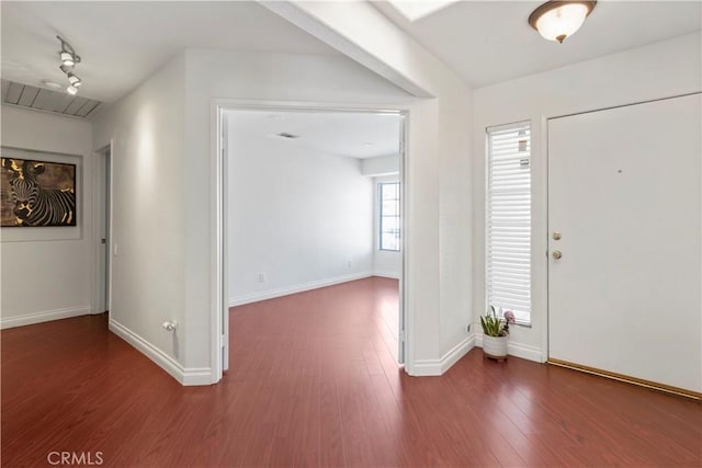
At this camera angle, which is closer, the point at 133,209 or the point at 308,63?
the point at 308,63

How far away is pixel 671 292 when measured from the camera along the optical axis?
236 centimetres

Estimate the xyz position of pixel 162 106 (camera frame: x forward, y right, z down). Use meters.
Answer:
(2.76, -1.57, -1.06)

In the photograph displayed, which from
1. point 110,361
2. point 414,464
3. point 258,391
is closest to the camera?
point 414,464

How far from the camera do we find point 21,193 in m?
3.82

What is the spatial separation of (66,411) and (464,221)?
3.28 meters

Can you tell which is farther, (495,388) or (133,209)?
(133,209)

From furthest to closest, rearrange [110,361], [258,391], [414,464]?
1. [110,361]
2. [258,391]
3. [414,464]

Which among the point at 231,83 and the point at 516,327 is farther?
the point at 516,327

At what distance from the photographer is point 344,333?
3674 millimetres

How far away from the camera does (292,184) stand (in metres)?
5.66

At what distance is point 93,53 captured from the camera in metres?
2.55

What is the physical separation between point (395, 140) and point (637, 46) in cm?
331

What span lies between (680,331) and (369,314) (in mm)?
3017

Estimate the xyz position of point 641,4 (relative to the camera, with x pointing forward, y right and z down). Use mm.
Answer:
(1961, 1718, -1358)

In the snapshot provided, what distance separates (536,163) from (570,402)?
187 centimetres

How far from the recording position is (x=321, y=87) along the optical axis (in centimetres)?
256

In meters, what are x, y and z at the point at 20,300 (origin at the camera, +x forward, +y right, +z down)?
(3.82, -3.82, 0.77)

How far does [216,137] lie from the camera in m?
2.47

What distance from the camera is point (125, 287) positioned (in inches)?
135

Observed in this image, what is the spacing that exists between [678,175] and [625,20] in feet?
3.69

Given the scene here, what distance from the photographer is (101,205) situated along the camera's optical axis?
4.32 metres

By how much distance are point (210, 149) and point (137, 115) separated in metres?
1.32
